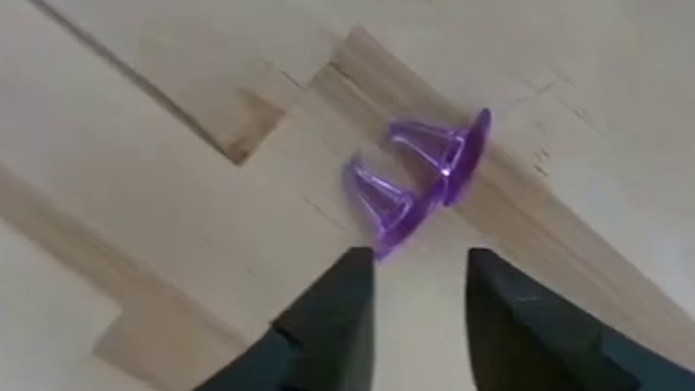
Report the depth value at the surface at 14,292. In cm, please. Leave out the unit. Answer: 14.7
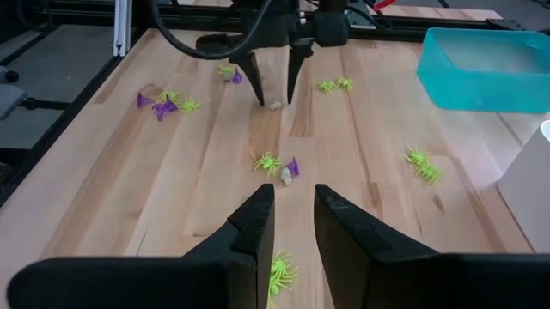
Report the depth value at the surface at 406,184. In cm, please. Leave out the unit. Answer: 30.8
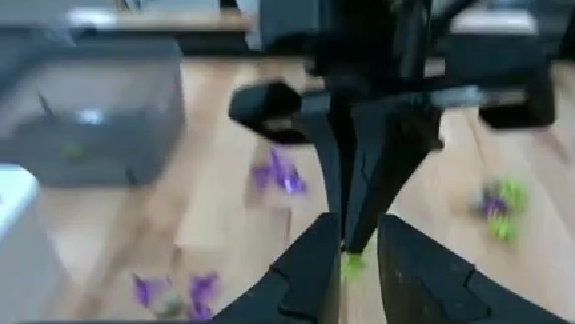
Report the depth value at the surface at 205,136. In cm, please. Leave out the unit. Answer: 45.0
